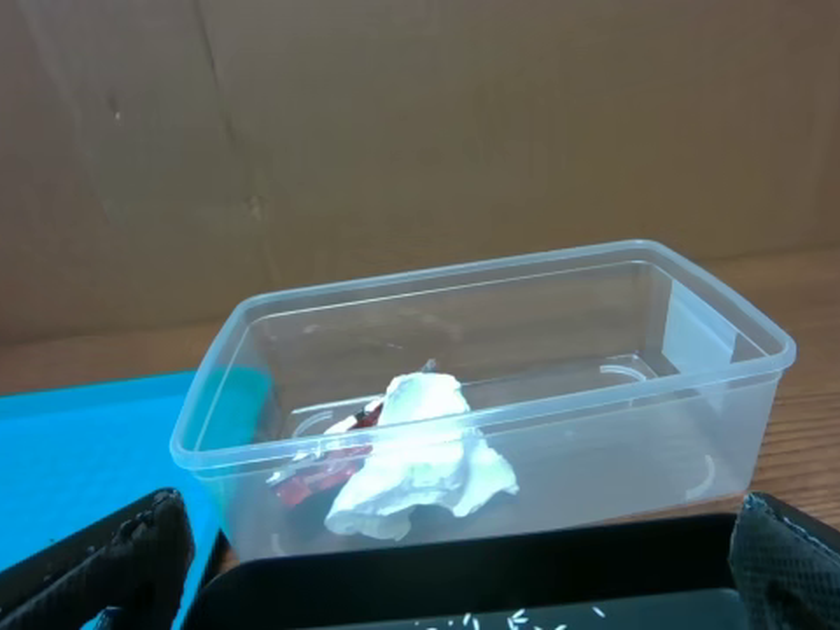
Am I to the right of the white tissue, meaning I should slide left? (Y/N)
Y.

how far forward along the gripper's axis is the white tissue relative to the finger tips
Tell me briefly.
About 6.1 in along the axis.

